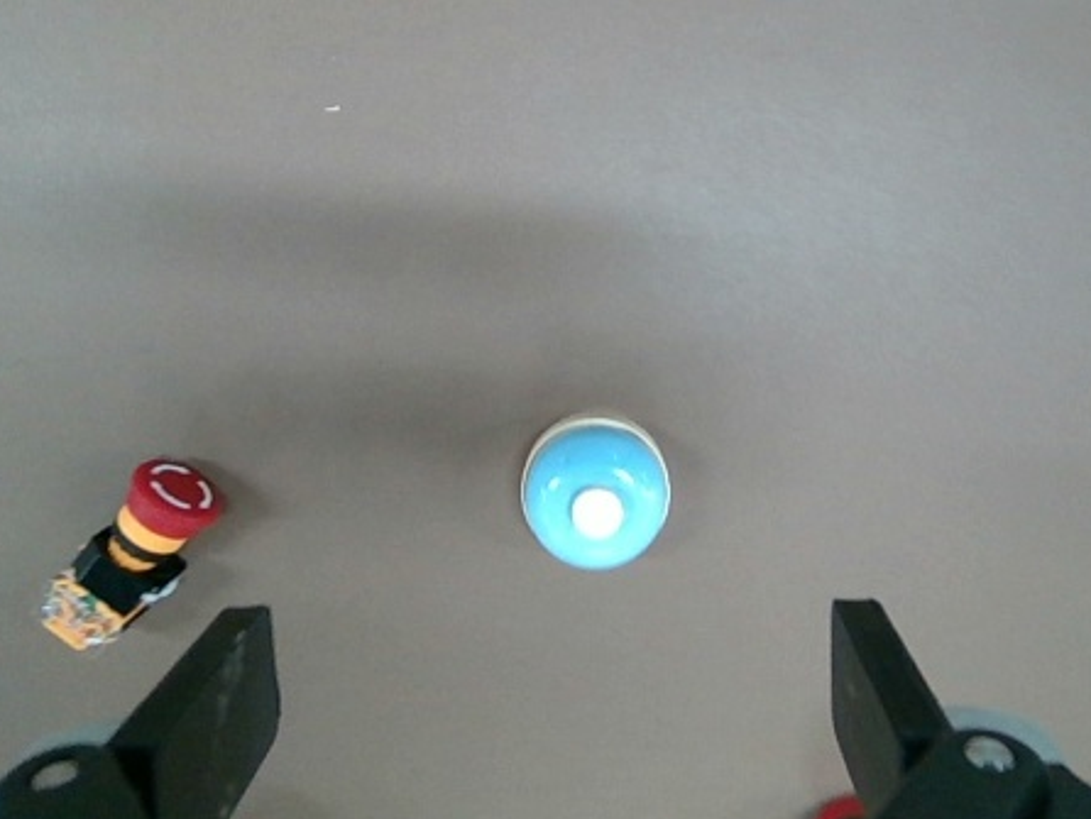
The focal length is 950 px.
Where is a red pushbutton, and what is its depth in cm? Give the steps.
Position in the image: (172, 497)
Edge pixels: (139, 466), (201, 529)
Apparent size = √((201 - 139)² + (529 - 466)²) = 88 px
Actual size ≈ 3.7 cm
Depth = focal length · actual size / apparent size = 950 · 3.7 / 88 = 39.9 cm
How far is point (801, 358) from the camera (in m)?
0.411
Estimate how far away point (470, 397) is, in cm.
41.1
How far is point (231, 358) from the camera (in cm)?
40.7
